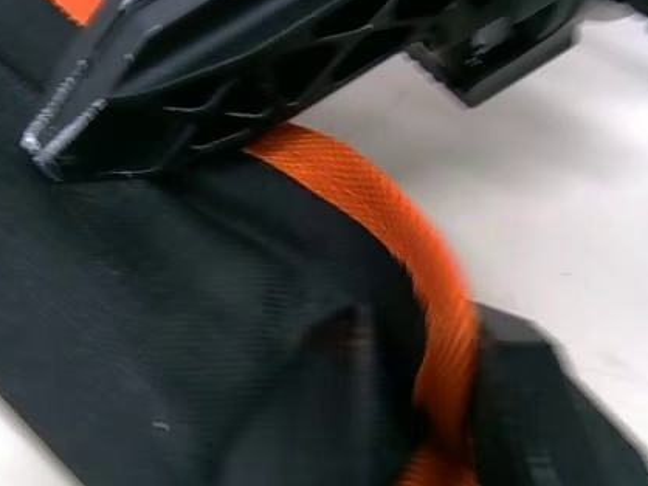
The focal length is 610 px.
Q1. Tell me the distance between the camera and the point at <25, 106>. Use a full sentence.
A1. The distance from the camera to the point at <25, 106> comes out to 4.8 inches.

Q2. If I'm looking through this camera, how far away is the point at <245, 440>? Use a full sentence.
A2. Measured from the camera, the point at <245, 440> is 2.7 inches away.

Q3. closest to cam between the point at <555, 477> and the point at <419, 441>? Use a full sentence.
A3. From the camera's viewpoint, the closer of the point at <555, 477> and the point at <419, 441> is the point at <555, 477>.

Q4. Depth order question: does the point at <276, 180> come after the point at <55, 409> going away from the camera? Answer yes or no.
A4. Yes.

